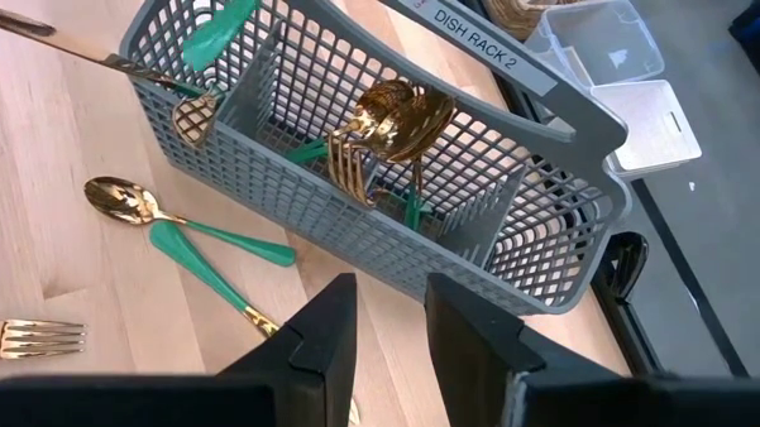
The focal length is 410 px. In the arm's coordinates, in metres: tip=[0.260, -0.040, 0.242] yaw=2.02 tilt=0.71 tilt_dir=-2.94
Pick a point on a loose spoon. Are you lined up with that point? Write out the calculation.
Loose spoon: at (122, 198)
Spot straight below the gripper: (306, 342)
Gap right in the picture ~ -0.154 m
Gap up in the picture ~ 0.106 m
Picture right, in the arm's axes = (cos(yaw), sin(yaw)) = (cos(2.02), sin(2.02)) = (-0.434, 0.901)
Picture up, in the arm's axes = (-sin(yaw), cos(yaw)) = (-0.901, -0.434)
Move = gap right * picture right + gap up * picture up = -0.154 * (-0.434, 0.901) + 0.106 * (-0.901, -0.434) = (-0.029, -0.185) m
New position = tip + move = (0.260, -0.040) + (-0.029, -0.185) = (0.231, -0.225) m
Distance to move = sqrt((-0.029)**2 + (-0.185)**2) = 0.187 m
Lined up (within 0.02 m)? 0.187 >= 0.02, so no
